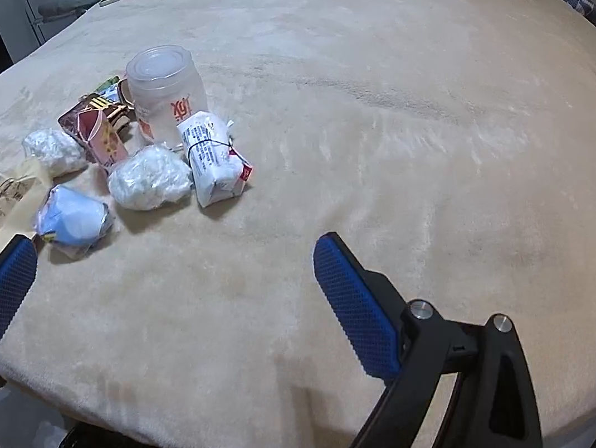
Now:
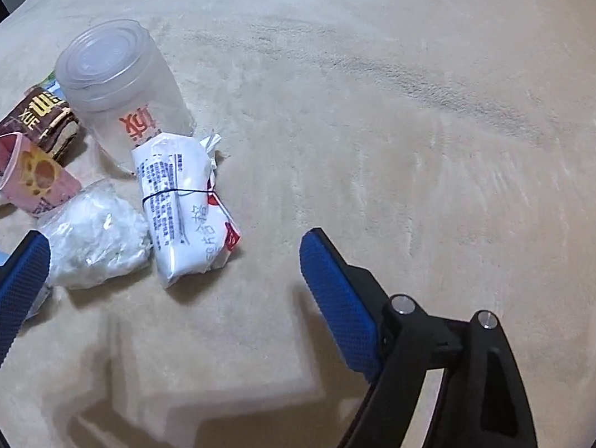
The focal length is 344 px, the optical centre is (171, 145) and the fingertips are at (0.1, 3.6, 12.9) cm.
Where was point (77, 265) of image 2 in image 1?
[147, 186]
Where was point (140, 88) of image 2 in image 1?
[186, 85]
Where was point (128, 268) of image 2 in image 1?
[178, 194]
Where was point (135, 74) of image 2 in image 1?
[184, 75]
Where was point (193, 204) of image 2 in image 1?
[221, 151]
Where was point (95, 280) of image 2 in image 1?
[155, 202]
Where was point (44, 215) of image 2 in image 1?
[111, 166]
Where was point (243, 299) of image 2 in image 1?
[256, 211]
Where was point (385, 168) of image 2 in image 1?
[341, 138]
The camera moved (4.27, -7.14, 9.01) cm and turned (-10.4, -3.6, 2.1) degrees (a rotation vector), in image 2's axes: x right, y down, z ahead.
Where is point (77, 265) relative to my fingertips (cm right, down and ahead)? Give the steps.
Match in image 1: (147, 186)
Lens distortion: small
With the camera's turn undone = (147, 186) rotated by (10.4, 3.6, -2.1) degrees = (169, 124)
Parallax in y = 124 - 265 = -141 px
Pixels from centre = 124 - 145 = -21 px
Depth = (focal length * move down - pixels from centre * move ahead) / parallax = (344 * (-7.14) - (-21) * 9.01) / (-141) = (-2456.16 - (-189.21)) / (-141) = -2266.95 / (-141) = 16.1 cm
Right of the camera ≈ -4.7 cm
Down from the camera ≈ 6.0 cm
Offset = (right, down, depth) - fingertips = (-4.7, 6.0, 16.1) - (0.1, 3.6, 12.9) = (-4.8, 2.4, 3.2) cm
Between the fingers? no
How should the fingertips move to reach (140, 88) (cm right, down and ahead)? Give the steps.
Match in image 1: (186, 85)
Lens distortion: small
With the camera's turn undone = (186, 85) rotated by (10.4, 3.6, -2.1) degrees = (206, 16)
Parallax in y = 16 - 88 = -72 px
Pixels from centre = 16 - 145 = -129 px
Depth = (focal length * move down - pixels from centre * move ahead) / parallax = (344 * (-7.14) - (-129) * 9.01) / (-72) = (-2456.16 - (-1162.29)) / (-72) = -1293.87 / (-72) = 18.0 cm
Right of the camera = (x - centre x) * depth / focal length = (140 - 171) * 18.0 / 344 = -1.6 cm
Down from the camera = (y - centre y) * depth / focal length = (88 - 145) * 18.0 / 344 = -3.0 cm
Offset = (right, down, depth) - fingertips = (-1.6, -3.0, 18.0) - (0.1, 3.6, 12.9) = (-1.7, -6.6, 5.1) cm
Between the fingers? no
